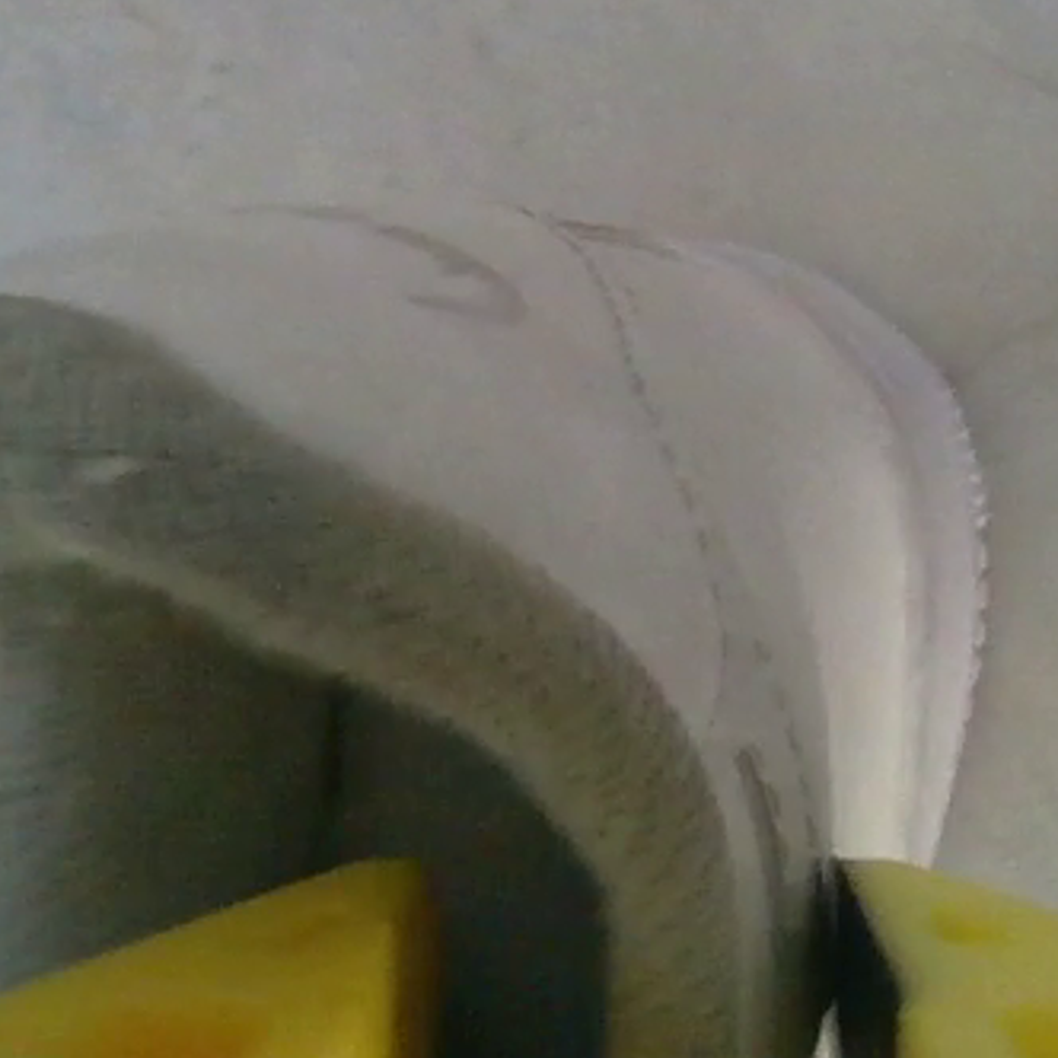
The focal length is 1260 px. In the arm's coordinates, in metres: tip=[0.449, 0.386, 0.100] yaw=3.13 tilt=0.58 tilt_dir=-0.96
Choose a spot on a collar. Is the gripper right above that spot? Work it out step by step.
Collar: at (565, 610)
Where the gripper would land: (629, 925)
Error right in the picture ≈ 0.005 m, after correcting for the viewing angle (in raw pixels, the point is left of the landing spot)
Error up in the picture ≈ 0.026 m
Picture right, in the arm's axes = (cos(yaw), sin(yaw)) = (cos(3.13), sin(3.13)) = (-1.000, 0.012)
Picture up, in the arm's axes = (-sin(yaw), cos(yaw)) = (-0.012, -1.000)
Move = error right × picture right + error up × picture up = 0.005 × (-1.000, 0.012) + 0.026 × (-0.012, -1.000) = (-0.005, -0.026) m
Target = tip + move = (0.449, 0.386) + (-0.005, -0.026) = (0.444, 0.360) m
Length of the move = √((-0.005)² + (-0.026)²) = 0.026 m
Lined up (within 0.02 m)? 0.026 ≥ 0.02, so no
